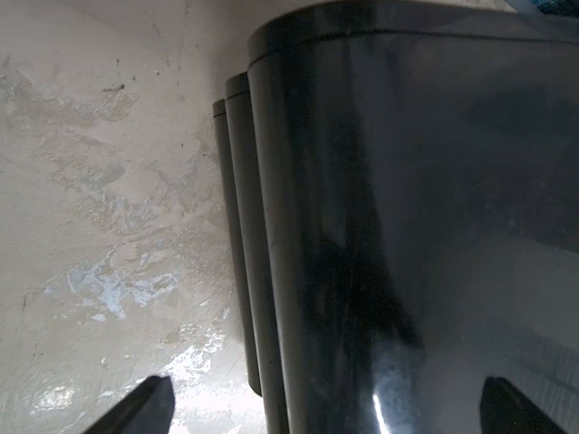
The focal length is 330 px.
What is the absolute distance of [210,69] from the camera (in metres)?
0.245

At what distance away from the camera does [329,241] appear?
95 millimetres

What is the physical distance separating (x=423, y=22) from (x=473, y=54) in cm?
2.1

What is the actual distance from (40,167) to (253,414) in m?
0.230

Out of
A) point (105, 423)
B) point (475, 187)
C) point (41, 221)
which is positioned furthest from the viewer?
point (41, 221)

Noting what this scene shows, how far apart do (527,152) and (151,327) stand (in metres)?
0.253

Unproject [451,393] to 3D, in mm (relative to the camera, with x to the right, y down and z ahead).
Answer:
(56, 57, 106)

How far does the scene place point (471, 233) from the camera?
0.104 m

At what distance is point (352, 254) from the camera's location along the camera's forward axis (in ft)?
0.308

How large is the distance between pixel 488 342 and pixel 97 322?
24.1cm

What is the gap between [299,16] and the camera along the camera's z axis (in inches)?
3.51

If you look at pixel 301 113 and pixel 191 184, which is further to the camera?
pixel 191 184

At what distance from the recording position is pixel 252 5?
24.9 centimetres

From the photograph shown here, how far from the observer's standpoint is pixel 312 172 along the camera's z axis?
9.4cm

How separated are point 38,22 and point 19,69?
0.096ft

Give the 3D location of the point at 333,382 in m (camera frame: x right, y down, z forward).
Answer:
(0.014, 0.048, 0.102)

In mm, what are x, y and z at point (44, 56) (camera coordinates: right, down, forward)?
(-147, -92, 218)

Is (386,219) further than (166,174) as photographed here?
No

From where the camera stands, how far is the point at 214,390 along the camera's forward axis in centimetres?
27.1

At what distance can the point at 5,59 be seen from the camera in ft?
0.698

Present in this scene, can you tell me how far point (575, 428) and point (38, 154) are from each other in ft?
1.045

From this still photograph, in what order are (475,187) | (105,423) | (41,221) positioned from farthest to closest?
(41,221) > (475,187) > (105,423)

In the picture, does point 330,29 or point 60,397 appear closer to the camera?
point 330,29
